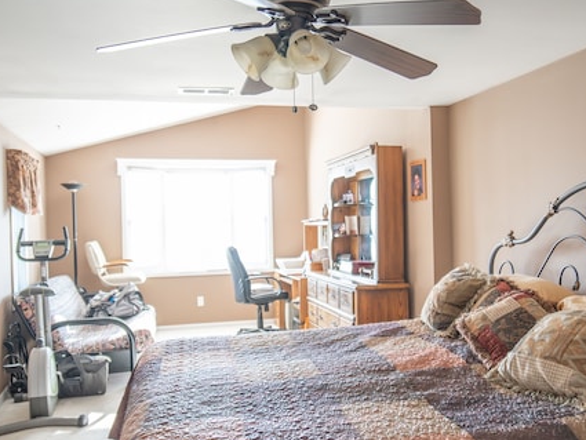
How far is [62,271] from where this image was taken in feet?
22.3

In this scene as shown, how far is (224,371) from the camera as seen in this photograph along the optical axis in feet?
7.44

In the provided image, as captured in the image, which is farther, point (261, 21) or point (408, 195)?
point (408, 195)

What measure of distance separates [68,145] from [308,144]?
288 cm

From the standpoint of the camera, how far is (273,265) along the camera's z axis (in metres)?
7.27

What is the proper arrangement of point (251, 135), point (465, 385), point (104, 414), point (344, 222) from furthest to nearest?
point (251, 135), point (344, 222), point (104, 414), point (465, 385)

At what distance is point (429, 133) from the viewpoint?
411 cm

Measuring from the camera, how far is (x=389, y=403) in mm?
1833

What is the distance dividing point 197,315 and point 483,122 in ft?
15.1

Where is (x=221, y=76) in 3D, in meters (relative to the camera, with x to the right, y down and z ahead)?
(-0.43, -0.86, 3.35)

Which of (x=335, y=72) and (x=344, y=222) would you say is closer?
(x=335, y=72)

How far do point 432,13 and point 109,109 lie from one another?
403 cm

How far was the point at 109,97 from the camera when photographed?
149 inches

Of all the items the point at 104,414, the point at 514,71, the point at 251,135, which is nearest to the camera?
the point at 514,71

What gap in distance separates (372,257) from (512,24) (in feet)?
8.60

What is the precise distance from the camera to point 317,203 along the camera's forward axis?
22.4 feet

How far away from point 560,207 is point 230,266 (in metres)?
3.41

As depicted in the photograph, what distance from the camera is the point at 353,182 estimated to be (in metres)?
5.19

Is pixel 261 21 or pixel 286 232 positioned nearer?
pixel 261 21

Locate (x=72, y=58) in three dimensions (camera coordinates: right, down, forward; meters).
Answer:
(-1.13, -0.83, 2.94)

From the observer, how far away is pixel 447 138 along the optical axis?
13.4 ft

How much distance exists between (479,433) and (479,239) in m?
2.40

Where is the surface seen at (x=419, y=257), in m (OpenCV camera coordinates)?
(1.00, 0.29, 4.24)
